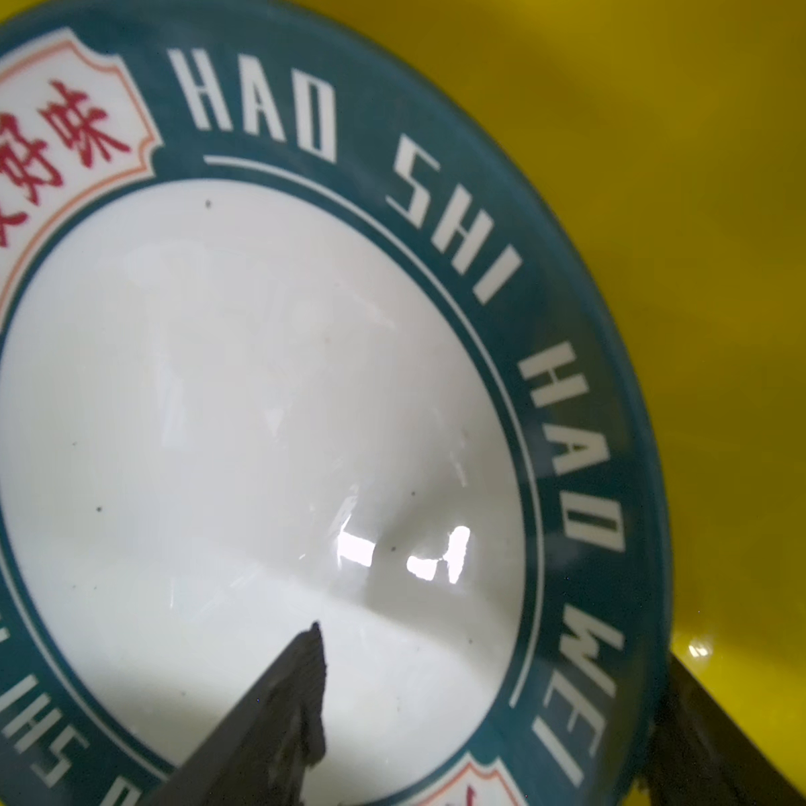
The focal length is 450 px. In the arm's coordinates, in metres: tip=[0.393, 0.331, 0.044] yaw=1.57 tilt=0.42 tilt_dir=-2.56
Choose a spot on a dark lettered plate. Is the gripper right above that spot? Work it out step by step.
Dark lettered plate: pixel (256, 418)
Going straight down, the gripper lands at: (473, 629)
Error right in the image ≈ -0.052 m
Error up in the image ≈ 0.043 m
Image right, in the arm's axes = (cos(yaw), sin(yaw)) = (cos(1.57), sin(1.57)) = (0.001, 1.000)
Image up, in the arm's axes = (-sin(yaw), cos(yaw)) = (-1.000, 0.001)
Move = error right * image right + error up * image up = -0.052 * (0.001, 1.000) + 0.043 * (-1.000, 0.001) = (-0.043, -0.052) m
New position = tip + move = (0.393, 0.331) + (-0.043, -0.052) = (0.350, 0.279) m
Distance to move = sqrt((-0.043)^2 + (-0.052)^2) = 0.067 m
Lined up (within 0.02 m)? 0.067 >= 0.02, so no
